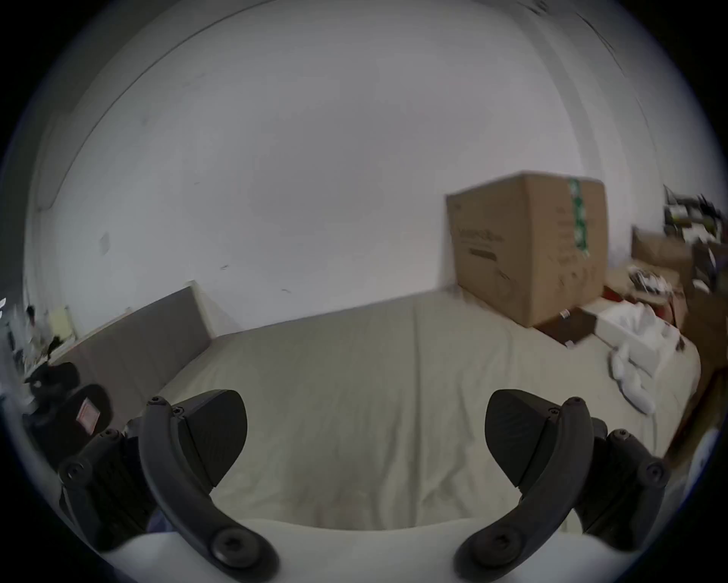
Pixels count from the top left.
Prompt: camera to point <441, 334> distance pls
Report lengths in cm. Just the number.
Response: 54.8

Prompt: What distance separates point <333, 297> from point <227, 211>, in cm? Just the number.
Response: 59.3

Prompt: What's the camera's distance to point <344, 421>, in cm? Just the number.
Response: 35.0

Prompt: Depth to point <390, 435>, please. Report lengths in cm. Just the number.
Response: 29.7

Prompt: Point <312, 445> to point <223, 135>, how far, in cm? Just the number.
Response: 113.4

Prompt: Guess how far point <312, 445> is from the lens. Report lengths in cm. Just the number.
Response: 30.5

Prompt: How far away does point <333, 297> sit from the point where this was shot, in cm? Just the number.
Response: 86.9

Prompt: Distance between point <344, 421> and point <390, 435> please
Report lengths in cm. Just the number.
Response: 9.4

